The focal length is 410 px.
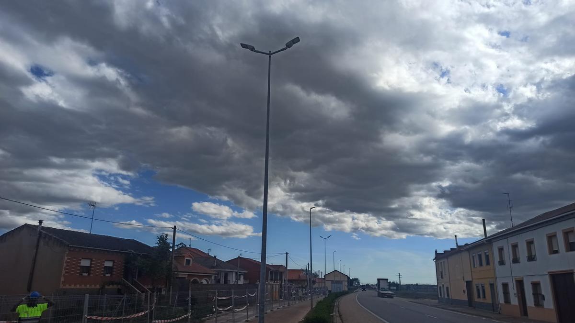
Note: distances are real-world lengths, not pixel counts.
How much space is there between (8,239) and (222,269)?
3341 centimetres

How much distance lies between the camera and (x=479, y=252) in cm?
3994

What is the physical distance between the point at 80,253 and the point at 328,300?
24.0 metres

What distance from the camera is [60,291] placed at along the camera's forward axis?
1235 inches

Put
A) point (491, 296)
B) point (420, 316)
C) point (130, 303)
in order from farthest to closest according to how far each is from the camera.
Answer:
point (491, 296)
point (420, 316)
point (130, 303)

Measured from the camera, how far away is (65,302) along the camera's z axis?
15500 millimetres

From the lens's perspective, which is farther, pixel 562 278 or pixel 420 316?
pixel 420 316

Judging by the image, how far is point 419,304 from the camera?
172 feet

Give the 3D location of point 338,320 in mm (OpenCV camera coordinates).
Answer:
(3440, 10756, 27344)

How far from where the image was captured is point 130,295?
19375 millimetres

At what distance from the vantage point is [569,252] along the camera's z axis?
2419 cm

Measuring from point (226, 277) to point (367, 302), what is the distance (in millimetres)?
23330

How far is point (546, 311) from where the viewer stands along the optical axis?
26.7 meters

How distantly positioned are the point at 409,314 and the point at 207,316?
17.2m

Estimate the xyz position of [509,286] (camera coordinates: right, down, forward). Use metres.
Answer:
(17.81, 10.05, 32.59)

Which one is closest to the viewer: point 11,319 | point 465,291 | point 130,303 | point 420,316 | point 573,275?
point 11,319

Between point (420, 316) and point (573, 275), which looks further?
point (420, 316)

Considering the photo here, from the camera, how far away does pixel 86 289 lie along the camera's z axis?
1314 inches

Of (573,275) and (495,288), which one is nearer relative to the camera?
(573,275)

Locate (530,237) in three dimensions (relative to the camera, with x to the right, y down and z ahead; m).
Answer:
(17.22, 5.41, 28.78)

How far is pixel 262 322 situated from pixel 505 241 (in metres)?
26.7

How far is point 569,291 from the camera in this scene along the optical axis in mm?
24438

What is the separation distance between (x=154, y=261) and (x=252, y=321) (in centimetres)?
1552
